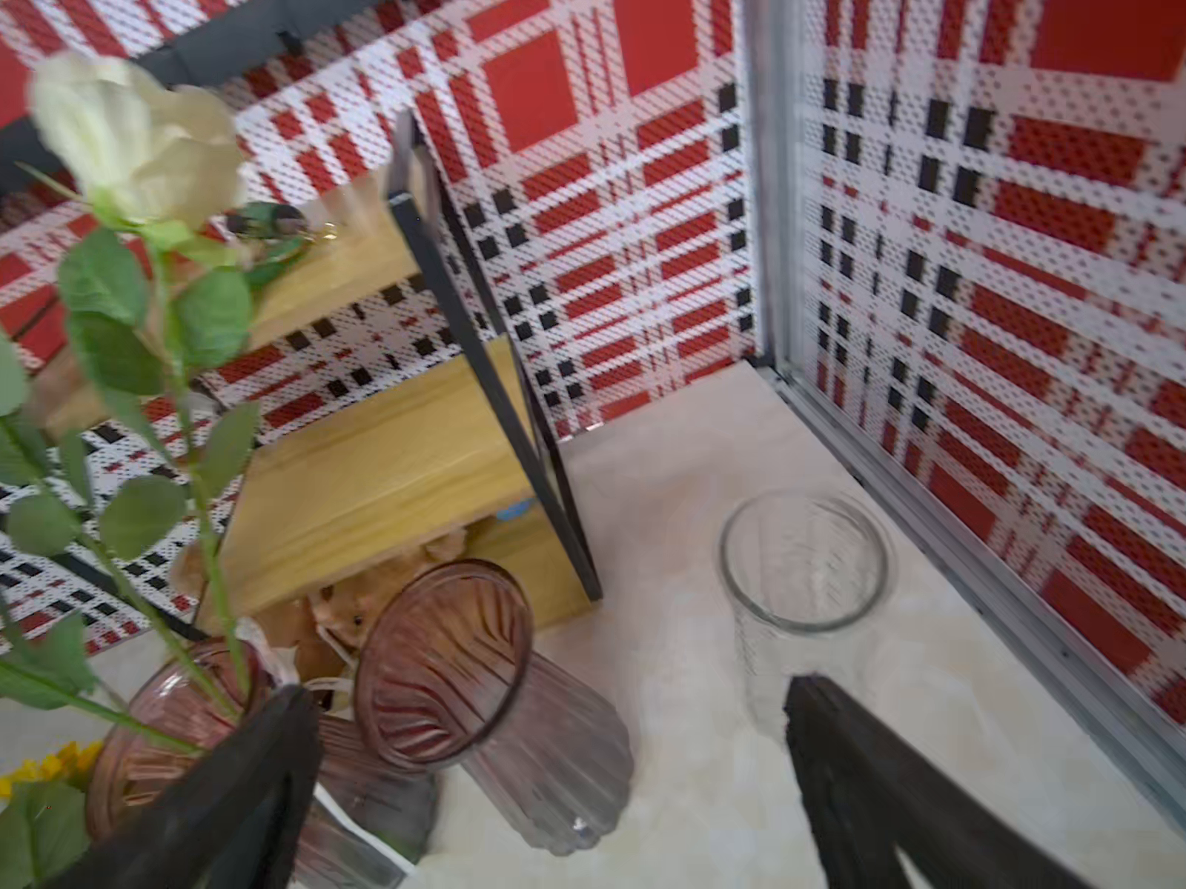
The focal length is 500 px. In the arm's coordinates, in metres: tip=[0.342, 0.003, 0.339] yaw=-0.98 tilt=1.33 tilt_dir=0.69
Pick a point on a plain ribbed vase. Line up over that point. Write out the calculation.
Plain ribbed vase: pixel (462, 698)
Where the gripper would land: below the image
Gap right in the image ≈ -0.111 m
Gap up in the image ≈ 0.082 m
Image right, in the arm's axes = (cos(yaw), sin(yaw)) = (cos(-0.98), sin(-0.98)) = (0.557, -0.830)
Image up, in the arm's axes = (-sin(yaw), cos(yaw)) = (0.830, 0.557)
Move = gap right × image right + gap up × image up = -0.111 × (0.557, -0.830) + 0.082 × (0.830, 0.557) = (0.006, 0.138) m
Target = tip + move = (0.342, 0.003) + (0.006, 0.138) = (0.348, 0.141) m
Length of the move = √(0.006² + 0.138²) = 0.138 m
Lined up to begin with (within 0.02 m)? 0.138 ≥ 0.02, so no
